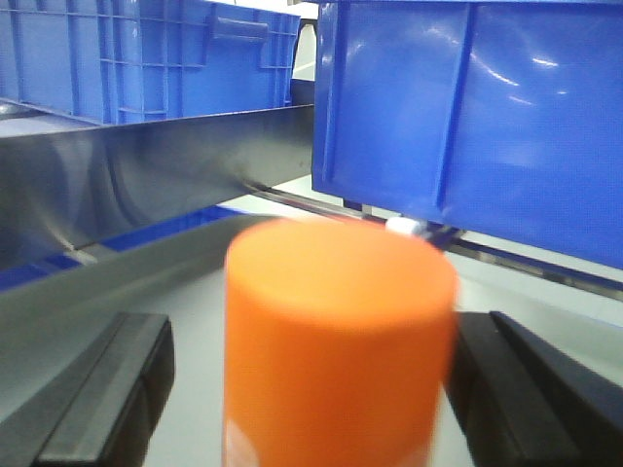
Prompt: whats closer to the camera the spot at pixel 600,426 or the spot at pixel 252,405
(a) the spot at pixel 600,426 (b) the spot at pixel 252,405
Response: a

Prompt: quick q: the spot at pixel 374,193 farther from cam than the spot at pixel 568,375?
(a) No (b) Yes
Response: b

Prompt: How far away does the spot at pixel 578,385 sit from the point where this was shot?
(a) 3.5 centimeters (b) 7.5 centimeters (c) 15.7 centimeters
Response: b

Prompt: Guess how far the spot at pixel 571,176 is from the lens.
(a) 90.6 centimeters (b) 33.2 centimeters (c) 54.9 centimeters (d) 149.7 centimeters
Response: b

Prompt: What is the distance between the camera and the spot at pixel 206,250?
(a) 17.4 centimeters (b) 29.3 centimeters
Response: b

Prompt: Estimate the distance that separates the spot at pixel 600,426 and the spot at pixel 206,250.
(a) 25.0 centimeters (b) 6.7 centimeters (c) 16.1 centimeters (d) 10.4 centimeters
Response: a

